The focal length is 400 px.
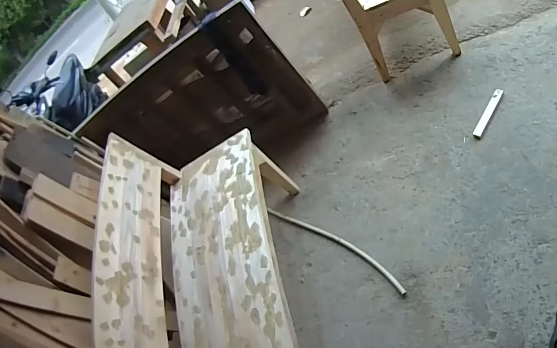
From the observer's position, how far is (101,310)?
3.546ft

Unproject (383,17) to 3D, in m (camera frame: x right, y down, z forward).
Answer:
(0.452, -0.718, 1.696)

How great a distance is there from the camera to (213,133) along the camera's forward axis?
2167 millimetres

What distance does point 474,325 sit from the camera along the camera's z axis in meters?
1.219

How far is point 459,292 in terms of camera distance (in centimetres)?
131.2

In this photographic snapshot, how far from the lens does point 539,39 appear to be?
1574mm

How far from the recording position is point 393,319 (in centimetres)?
141.6

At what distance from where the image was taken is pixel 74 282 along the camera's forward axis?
1494mm

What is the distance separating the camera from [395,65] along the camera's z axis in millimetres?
2012

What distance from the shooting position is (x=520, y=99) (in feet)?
4.932
